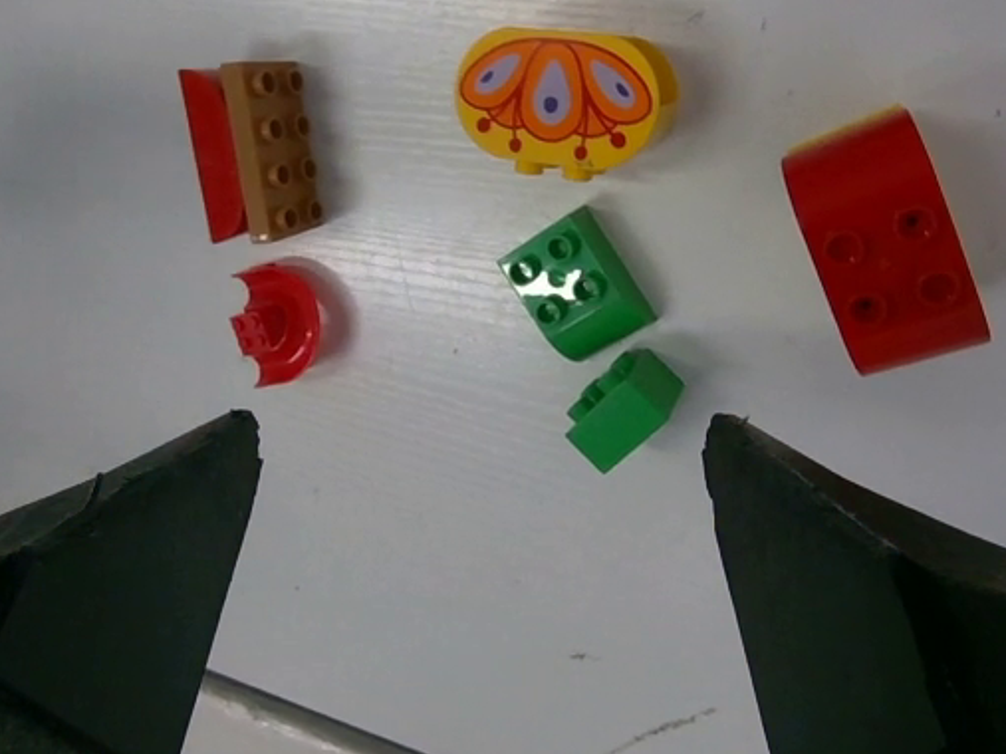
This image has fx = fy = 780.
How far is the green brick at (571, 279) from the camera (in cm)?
26.8
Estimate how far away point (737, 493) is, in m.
0.127
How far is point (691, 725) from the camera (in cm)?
32.1
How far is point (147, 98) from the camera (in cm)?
32.3
